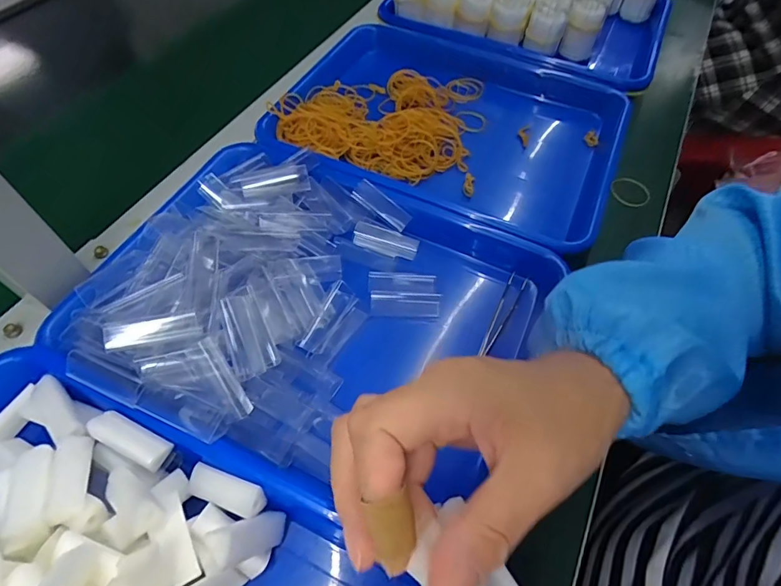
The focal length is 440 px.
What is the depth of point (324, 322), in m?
0.303
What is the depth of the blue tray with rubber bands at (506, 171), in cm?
47.8
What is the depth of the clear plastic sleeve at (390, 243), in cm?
37.0
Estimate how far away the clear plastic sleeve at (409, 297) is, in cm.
35.5
